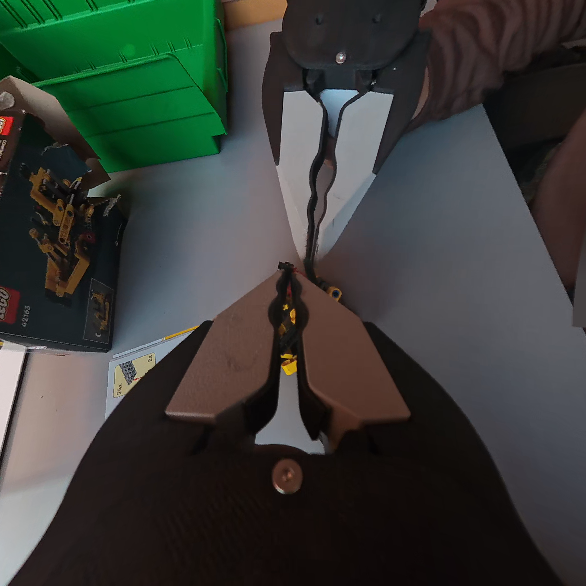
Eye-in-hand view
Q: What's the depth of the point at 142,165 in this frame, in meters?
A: 0.295 meters.
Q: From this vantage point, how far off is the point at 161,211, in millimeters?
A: 277 millimeters or so.
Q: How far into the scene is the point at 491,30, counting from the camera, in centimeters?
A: Roughly 21.7 centimeters from the viewpoint.
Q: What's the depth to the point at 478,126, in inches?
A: Somewhere near 10.5 inches.
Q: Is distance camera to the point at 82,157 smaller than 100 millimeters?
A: no
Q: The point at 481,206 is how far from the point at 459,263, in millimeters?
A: That's roughly 62 millimeters.
